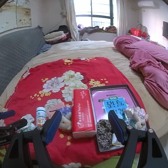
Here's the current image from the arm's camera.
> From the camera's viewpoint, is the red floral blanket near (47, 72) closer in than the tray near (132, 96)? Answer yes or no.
No.
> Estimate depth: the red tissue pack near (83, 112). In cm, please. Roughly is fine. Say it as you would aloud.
Twenty-four centimetres.
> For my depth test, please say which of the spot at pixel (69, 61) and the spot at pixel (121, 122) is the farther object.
The spot at pixel (69, 61).
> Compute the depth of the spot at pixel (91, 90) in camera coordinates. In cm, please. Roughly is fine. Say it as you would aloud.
Forty-one centimetres.
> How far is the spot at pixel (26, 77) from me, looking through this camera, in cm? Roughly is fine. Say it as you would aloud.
Sixty centimetres.
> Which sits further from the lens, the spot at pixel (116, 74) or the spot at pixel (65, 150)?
The spot at pixel (116, 74).
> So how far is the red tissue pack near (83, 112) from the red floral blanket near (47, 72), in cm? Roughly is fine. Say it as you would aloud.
Fifty-one centimetres.
